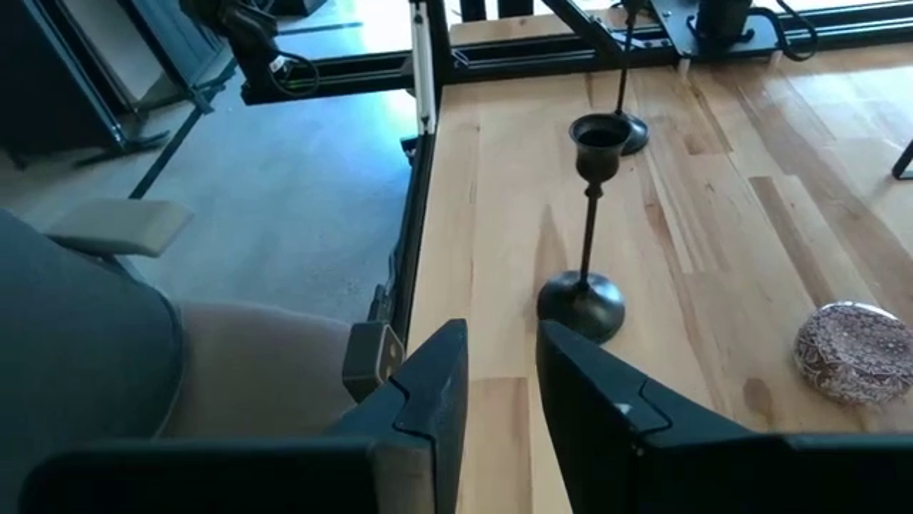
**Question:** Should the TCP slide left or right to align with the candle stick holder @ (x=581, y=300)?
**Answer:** Right

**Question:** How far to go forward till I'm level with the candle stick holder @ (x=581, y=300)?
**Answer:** Approximately 22.3 centimetres

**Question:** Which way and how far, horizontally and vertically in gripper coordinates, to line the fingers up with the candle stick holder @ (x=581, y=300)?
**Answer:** Right by 7.8 centimetres, down by 10.0 centimetres

